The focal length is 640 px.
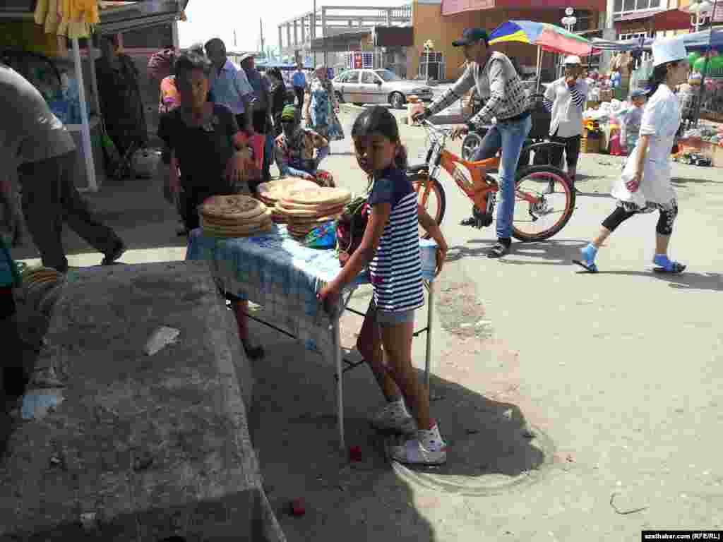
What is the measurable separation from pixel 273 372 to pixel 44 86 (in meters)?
6.99

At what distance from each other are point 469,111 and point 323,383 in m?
18.0

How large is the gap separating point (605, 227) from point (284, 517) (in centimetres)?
432

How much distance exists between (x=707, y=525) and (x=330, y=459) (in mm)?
1812

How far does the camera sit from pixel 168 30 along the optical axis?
17.2 metres

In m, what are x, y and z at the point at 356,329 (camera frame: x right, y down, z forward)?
(-0.04, 0.46, 5.03)

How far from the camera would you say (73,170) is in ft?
16.7

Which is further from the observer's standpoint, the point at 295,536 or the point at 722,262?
the point at 722,262

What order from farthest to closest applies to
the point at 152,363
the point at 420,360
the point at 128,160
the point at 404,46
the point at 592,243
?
1. the point at 404,46
2. the point at 128,160
3. the point at 592,243
4. the point at 420,360
5. the point at 152,363

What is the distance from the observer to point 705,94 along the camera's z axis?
66.1 ft

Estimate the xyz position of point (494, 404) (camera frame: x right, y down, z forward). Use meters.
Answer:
(0.82, 0.82, 3.94)

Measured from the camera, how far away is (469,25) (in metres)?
43.2

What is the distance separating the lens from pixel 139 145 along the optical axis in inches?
495

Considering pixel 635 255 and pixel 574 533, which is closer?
pixel 574 533

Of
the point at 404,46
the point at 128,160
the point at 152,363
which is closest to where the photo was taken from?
the point at 152,363

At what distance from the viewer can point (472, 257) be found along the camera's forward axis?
674cm

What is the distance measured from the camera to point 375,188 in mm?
2877

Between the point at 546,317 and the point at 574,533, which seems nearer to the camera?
the point at 574,533

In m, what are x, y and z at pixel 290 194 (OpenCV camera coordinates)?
(-0.45, -0.48, 4.02)

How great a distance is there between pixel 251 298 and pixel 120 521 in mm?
1721

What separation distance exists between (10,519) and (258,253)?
5.93 feet

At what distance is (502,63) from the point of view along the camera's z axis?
628 centimetres

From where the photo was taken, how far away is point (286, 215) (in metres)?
3.81
